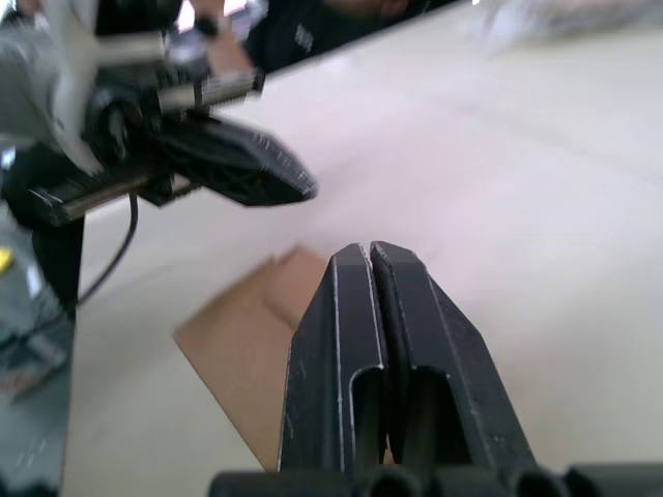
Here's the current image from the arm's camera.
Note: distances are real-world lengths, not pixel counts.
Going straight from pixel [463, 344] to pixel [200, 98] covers 17.0 cm.
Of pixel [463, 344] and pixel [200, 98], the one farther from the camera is pixel [200, 98].
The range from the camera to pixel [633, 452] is 13.7 cm.
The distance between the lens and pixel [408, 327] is 6.4 cm.
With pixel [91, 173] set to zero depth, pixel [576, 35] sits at 23.4 cm.
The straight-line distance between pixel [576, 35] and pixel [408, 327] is 47.1 cm.
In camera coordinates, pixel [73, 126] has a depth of 17.5 cm.
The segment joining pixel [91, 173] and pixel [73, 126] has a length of 2.4 cm.
